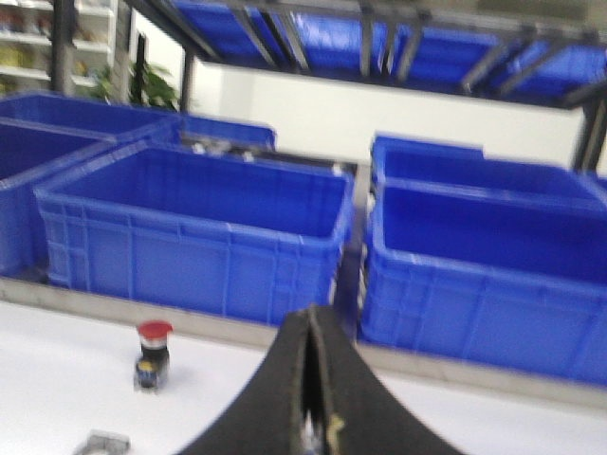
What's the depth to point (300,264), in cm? About 61.1 centimeters
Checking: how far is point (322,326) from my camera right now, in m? About 0.101 meters
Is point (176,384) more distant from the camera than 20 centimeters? Yes
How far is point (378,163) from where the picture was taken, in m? About 1.003 meters
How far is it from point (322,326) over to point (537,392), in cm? About 63.0 centimeters
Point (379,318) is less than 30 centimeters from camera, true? No
